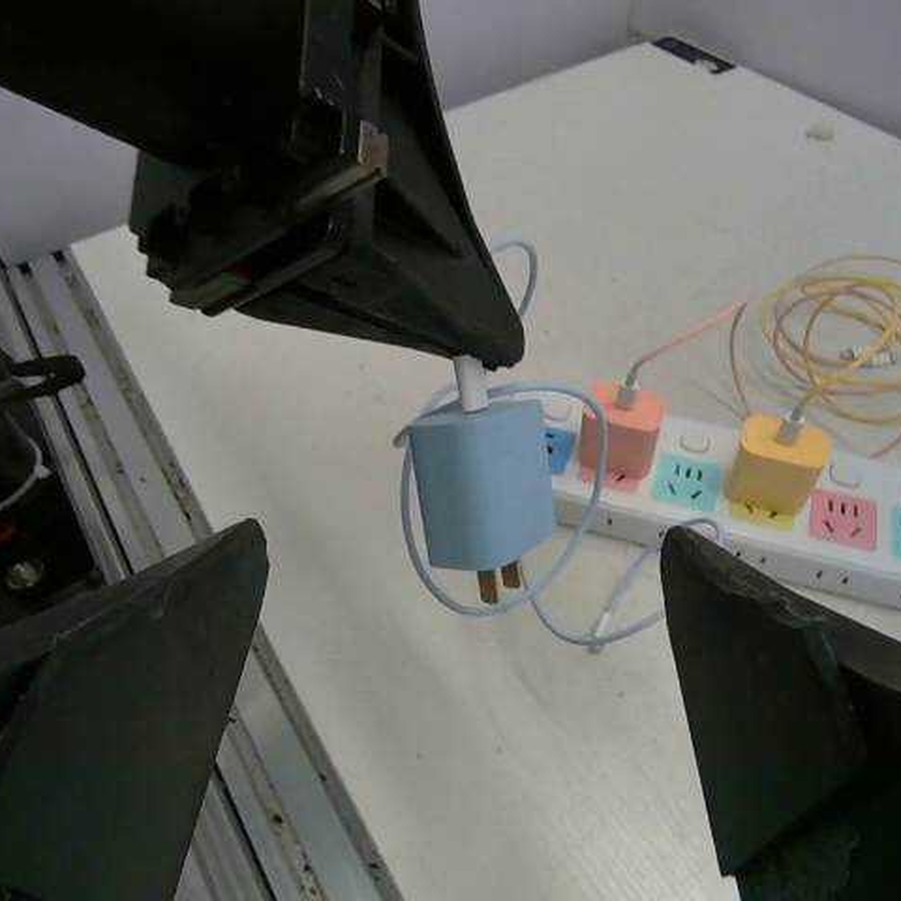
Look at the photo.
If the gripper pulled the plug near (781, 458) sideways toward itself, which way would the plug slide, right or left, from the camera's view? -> Left
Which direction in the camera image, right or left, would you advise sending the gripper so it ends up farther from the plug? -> Left
